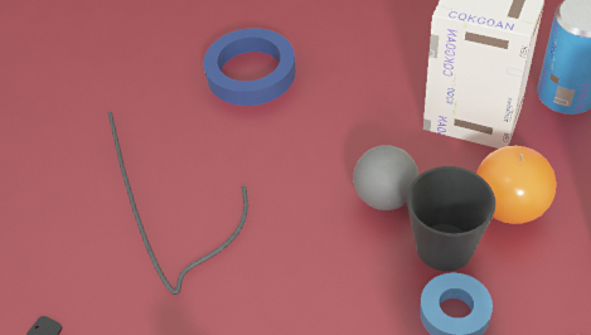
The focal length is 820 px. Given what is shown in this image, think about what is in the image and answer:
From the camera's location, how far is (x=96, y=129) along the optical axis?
0.954m

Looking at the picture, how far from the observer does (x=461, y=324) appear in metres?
0.743

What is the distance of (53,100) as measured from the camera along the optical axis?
98.9 centimetres

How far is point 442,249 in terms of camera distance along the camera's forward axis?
29.94 inches

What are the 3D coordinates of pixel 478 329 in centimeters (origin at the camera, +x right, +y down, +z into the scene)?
(16.5, 14.7, 73.9)

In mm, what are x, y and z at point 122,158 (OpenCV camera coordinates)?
(-196, -11, 923)

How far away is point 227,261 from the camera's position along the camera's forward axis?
0.825 meters

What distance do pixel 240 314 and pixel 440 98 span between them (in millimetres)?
311

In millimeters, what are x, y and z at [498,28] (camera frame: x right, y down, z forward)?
(191, -131, 773)

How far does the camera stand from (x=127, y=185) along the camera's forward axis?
2.920 ft

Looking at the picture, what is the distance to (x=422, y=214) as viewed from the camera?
2.659 feet

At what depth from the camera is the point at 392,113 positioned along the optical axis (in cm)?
93.8

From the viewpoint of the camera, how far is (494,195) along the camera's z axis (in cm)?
75.8
